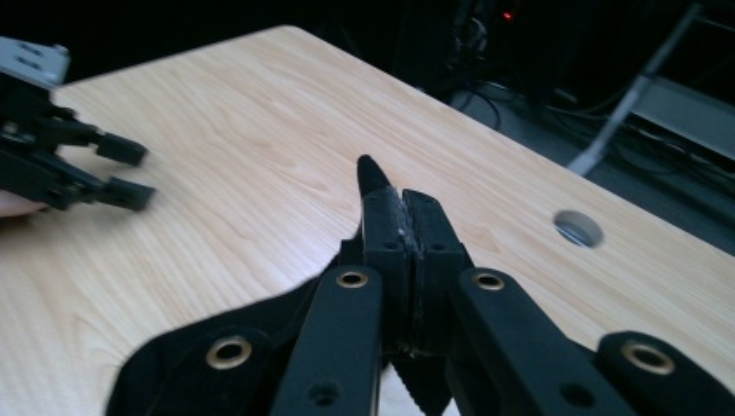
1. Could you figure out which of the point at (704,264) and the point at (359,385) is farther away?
The point at (704,264).
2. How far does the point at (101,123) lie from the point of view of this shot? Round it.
42 cm.
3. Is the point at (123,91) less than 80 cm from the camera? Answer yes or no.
Yes.
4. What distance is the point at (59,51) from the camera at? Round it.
28 cm.
